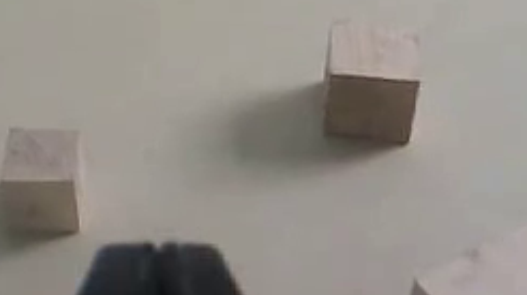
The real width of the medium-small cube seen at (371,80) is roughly 5.1 centimetres.
